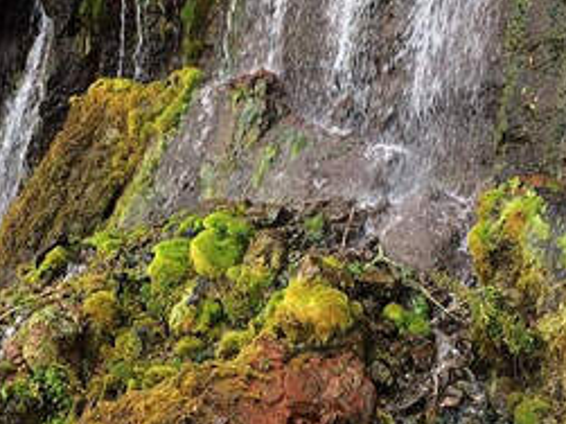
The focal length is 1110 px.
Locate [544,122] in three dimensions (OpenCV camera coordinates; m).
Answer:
(1.83, -0.63, 7.92)

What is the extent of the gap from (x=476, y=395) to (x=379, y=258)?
4.12 feet

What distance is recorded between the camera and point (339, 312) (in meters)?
6.09

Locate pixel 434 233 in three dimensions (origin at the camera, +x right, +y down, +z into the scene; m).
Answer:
(0.97, 0.14, 7.23)

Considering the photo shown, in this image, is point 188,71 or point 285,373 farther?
point 188,71

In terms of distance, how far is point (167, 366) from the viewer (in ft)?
21.6

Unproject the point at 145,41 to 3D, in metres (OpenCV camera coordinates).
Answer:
(-1.47, -1.82, 11.76)

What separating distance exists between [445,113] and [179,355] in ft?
10.4

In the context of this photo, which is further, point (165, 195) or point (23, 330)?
point (165, 195)

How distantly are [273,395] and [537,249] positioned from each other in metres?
1.79

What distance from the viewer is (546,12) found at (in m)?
8.19

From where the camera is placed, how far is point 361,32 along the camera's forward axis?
9582 millimetres

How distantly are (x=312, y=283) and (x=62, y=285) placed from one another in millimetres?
2315

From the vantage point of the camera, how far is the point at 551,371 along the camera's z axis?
6025 mm

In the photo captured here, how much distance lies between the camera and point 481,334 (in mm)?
6241

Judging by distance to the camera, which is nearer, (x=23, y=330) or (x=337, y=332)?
(x=337, y=332)

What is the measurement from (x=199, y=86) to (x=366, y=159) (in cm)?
261

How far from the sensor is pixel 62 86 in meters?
11.9

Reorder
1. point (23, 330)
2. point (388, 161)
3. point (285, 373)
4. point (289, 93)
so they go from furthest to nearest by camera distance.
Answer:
1. point (289, 93)
2. point (388, 161)
3. point (23, 330)
4. point (285, 373)

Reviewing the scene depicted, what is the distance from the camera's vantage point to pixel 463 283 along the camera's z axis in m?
6.85

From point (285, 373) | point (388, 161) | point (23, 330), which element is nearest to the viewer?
point (285, 373)

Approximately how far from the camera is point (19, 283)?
8.56m

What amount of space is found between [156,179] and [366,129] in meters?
1.83
